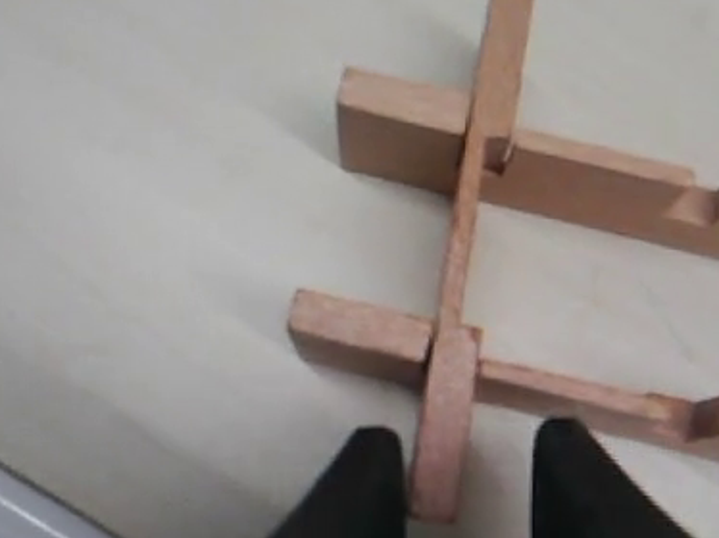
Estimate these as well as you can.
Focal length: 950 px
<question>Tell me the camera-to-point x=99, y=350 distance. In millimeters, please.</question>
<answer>roughly 146 millimeters</answer>
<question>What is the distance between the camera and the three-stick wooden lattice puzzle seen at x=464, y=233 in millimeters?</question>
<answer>roughly 126 millimeters</answer>
